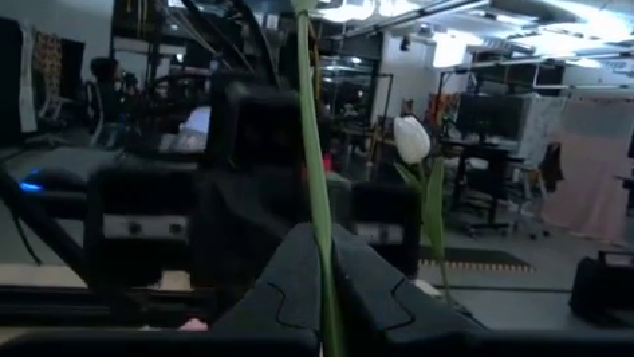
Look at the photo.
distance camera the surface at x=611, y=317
111.0 inches from the camera.

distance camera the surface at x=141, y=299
22.2 inches from the camera.

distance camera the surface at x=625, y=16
193.7 inches from the camera.

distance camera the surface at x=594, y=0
192.7 inches from the camera.

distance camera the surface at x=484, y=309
112.0 inches from the camera.

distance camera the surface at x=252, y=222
7.1 inches from the camera.

